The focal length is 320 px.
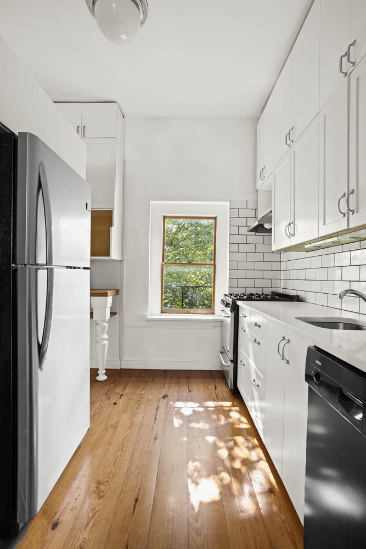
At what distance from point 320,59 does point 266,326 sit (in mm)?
1503

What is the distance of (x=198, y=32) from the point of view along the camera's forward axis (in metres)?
2.27

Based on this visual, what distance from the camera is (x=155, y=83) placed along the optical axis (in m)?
2.94

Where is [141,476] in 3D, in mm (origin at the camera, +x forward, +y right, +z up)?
(1735, -223, -1095)

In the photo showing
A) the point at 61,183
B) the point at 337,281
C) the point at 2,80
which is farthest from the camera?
the point at 337,281

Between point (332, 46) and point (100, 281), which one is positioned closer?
point (332, 46)

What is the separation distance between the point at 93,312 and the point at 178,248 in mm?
1228

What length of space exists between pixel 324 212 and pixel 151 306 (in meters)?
2.48

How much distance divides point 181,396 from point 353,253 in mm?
1852

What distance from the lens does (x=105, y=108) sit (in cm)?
330

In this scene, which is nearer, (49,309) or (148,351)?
(49,309)

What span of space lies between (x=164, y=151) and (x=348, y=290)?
9.21ft

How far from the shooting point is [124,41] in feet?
6.40

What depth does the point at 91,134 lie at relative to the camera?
3.33m

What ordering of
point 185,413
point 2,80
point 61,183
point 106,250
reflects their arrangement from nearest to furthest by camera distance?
point 2,80, point 61,183, point 185,413, point 106,250

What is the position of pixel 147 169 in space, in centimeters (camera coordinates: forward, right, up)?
(362, -40, 118)

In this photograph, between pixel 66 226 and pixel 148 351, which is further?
pixel 148 351

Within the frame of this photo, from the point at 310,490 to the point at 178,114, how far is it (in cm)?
352

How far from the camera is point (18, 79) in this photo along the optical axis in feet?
4.66

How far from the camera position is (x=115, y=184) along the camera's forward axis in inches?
131

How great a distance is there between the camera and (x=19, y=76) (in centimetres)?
143

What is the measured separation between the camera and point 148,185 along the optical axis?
3.62 meters

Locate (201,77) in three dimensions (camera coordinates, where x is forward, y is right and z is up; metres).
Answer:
(2.82, 0.16, 1.73)
